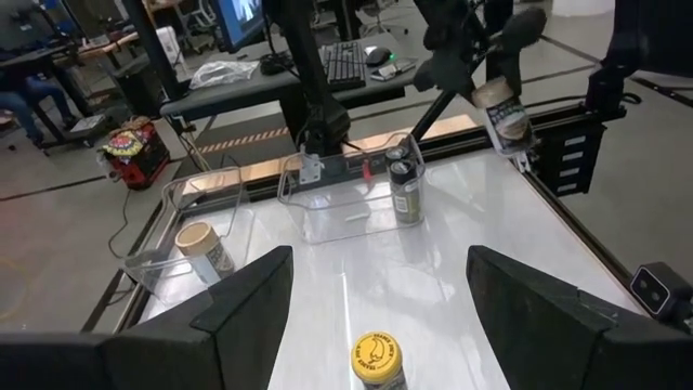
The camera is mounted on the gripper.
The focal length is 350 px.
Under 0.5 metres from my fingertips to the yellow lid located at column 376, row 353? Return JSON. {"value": true}
